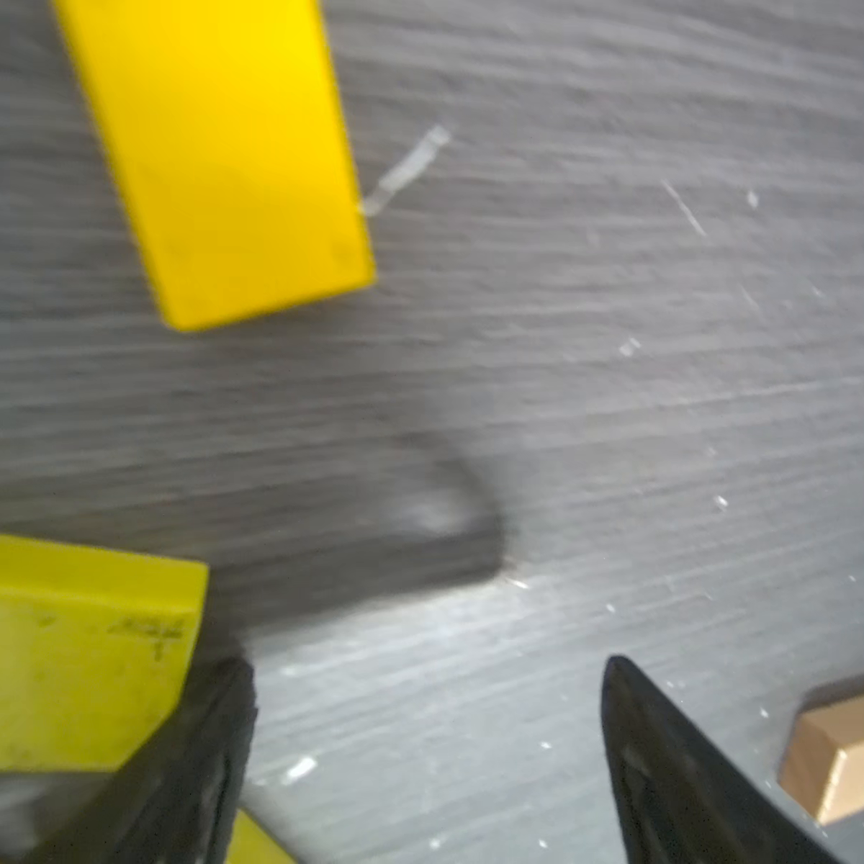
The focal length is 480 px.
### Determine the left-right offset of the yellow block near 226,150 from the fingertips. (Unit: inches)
Left 1.0 inches.

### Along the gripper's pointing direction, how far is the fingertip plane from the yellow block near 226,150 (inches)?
0.3 inches.

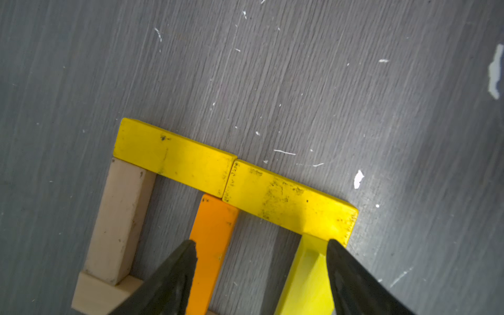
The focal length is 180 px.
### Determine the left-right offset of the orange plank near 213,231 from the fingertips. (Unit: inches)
Left 1.2 inches.

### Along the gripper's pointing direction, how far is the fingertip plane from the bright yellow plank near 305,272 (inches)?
0.3 inches.

